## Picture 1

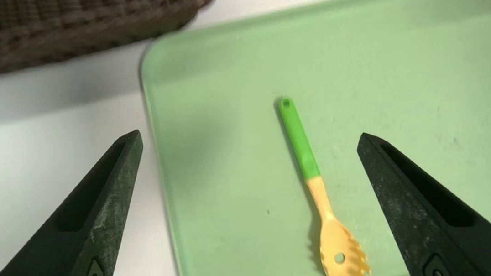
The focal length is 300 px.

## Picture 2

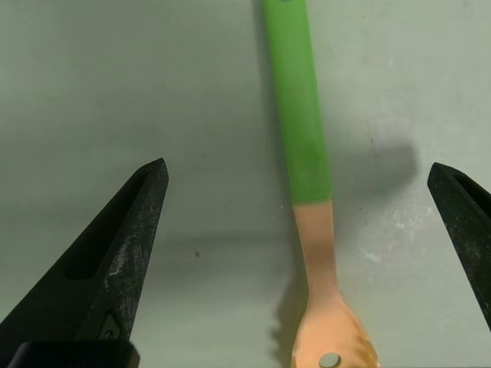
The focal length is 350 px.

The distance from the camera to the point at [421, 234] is 0.140m.
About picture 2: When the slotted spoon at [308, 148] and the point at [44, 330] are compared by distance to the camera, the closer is the point at [44, 330].
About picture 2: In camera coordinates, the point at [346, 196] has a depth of 0.137m.
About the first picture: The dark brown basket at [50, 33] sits 0.185m from the camera.
